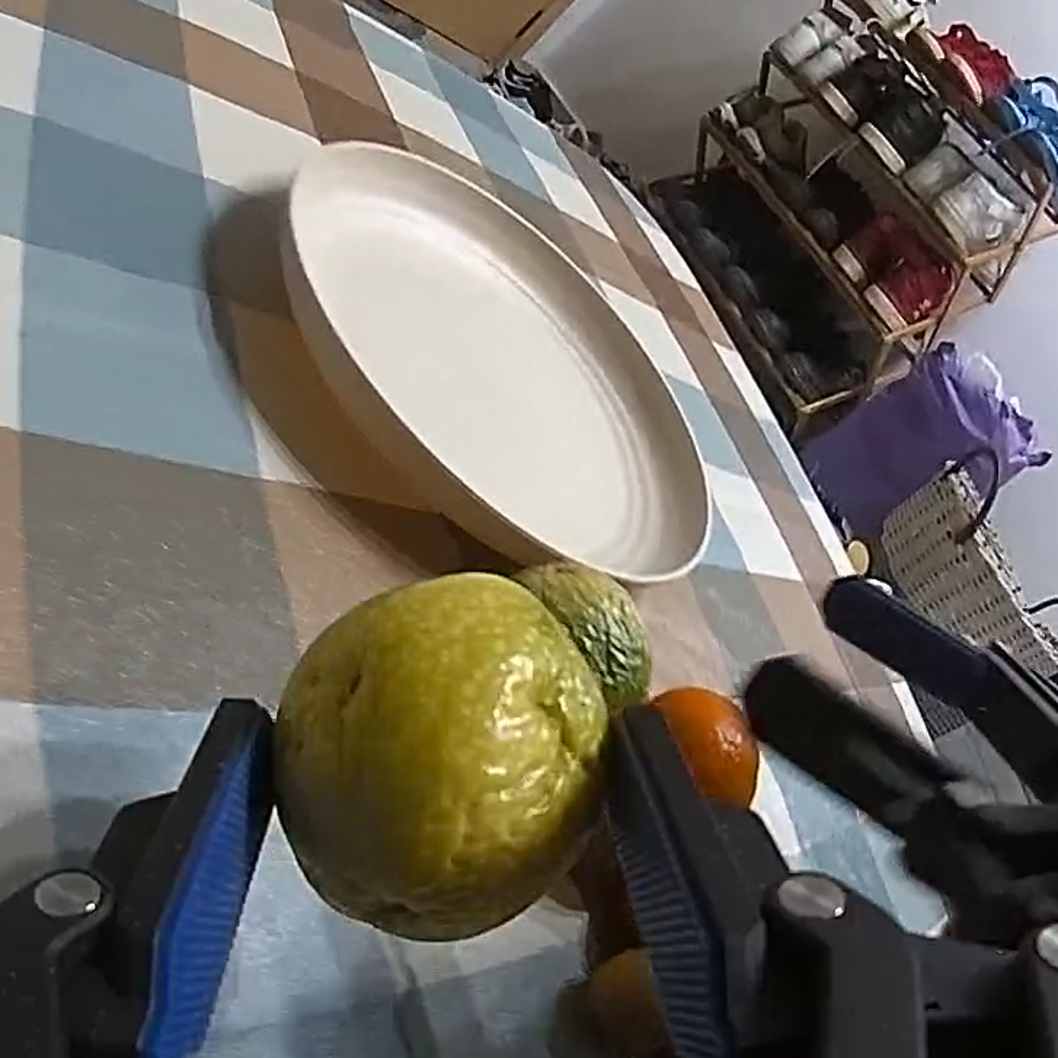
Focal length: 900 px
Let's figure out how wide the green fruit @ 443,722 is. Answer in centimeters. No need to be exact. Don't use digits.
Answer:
Four centimetres
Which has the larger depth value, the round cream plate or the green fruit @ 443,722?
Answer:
The round cream plate
